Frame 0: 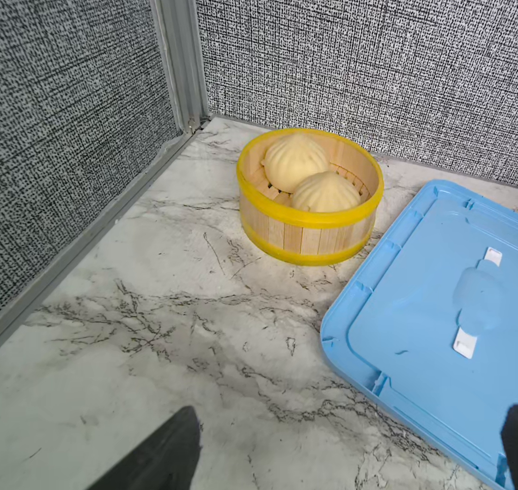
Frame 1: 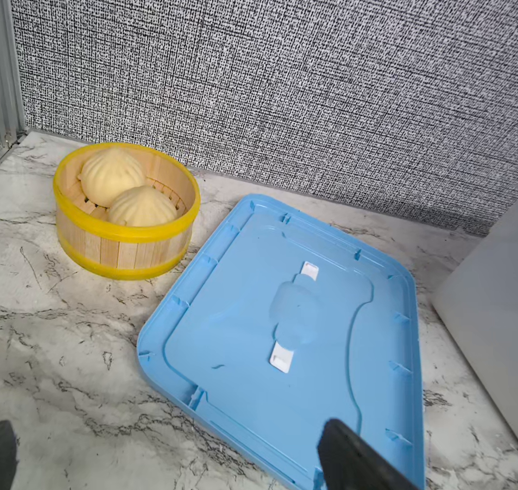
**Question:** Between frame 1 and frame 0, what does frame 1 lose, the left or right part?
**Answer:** left

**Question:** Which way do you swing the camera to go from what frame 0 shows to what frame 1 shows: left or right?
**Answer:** right

